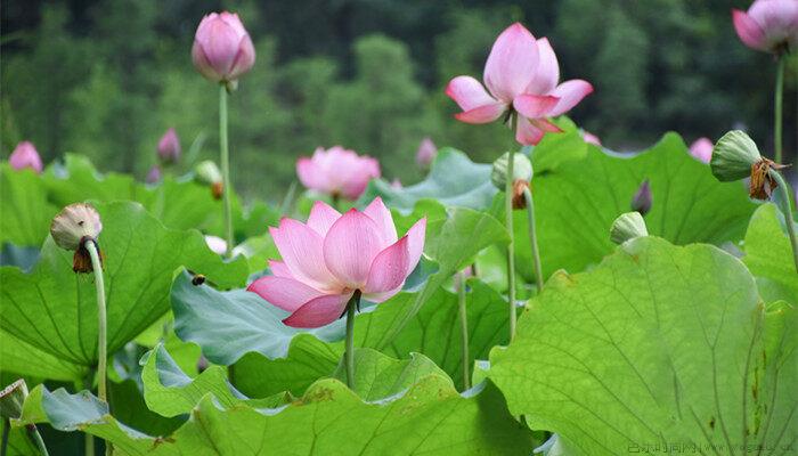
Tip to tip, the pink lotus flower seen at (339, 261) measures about 18 centimetres.
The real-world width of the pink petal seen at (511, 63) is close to 5 centimetres.
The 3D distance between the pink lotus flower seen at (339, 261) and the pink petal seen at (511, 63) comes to 39 centimetres.
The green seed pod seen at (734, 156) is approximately 5 centimetres in width.
